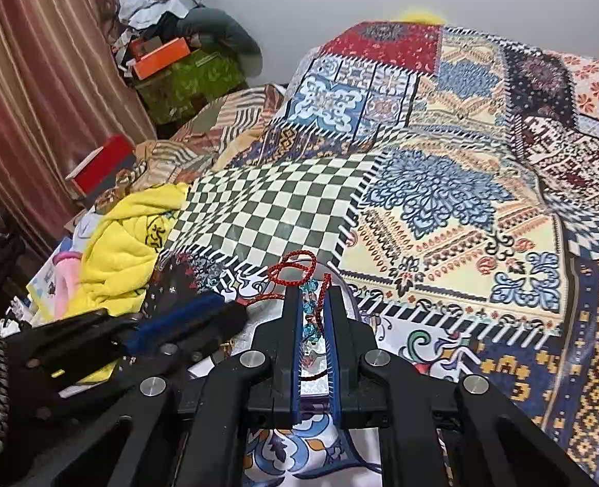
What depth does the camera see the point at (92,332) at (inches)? 5.2 inches.
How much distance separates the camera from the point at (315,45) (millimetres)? 1353 millimetres.
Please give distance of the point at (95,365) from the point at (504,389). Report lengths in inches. 9.1 inches.
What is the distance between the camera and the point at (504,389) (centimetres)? 15.2 centimetres.
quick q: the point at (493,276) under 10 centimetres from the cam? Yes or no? No.
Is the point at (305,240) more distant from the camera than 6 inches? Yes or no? Yes.
